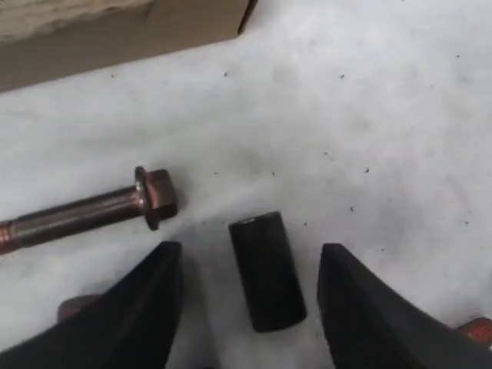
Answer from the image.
### Check whether the black sleeve near (268, 270) measures more than 3.2 centimetres from side to side. (Y/N)
N.

### Looking at this picture, how long is the black sleeve near (268, 270) in centimeters? Don't use digits.
Four centimetres.

### What is the depth value of the hex-headed bolt near (85, 211) in centimeters? Don't use digits.
Twelve centimetres.

### Can you tell how far the black sleeve near (268, 270) is from the camera in centimeters? Don't use digits.
Thirteen centimetres.

